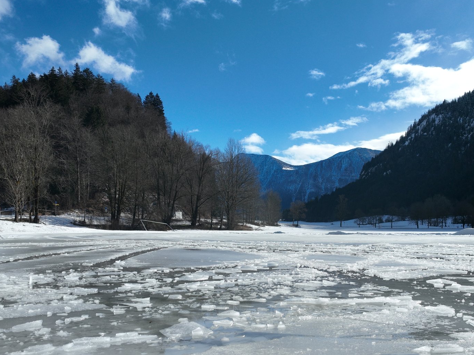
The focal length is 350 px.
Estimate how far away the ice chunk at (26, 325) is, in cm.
356.2
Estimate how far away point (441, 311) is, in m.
4.410
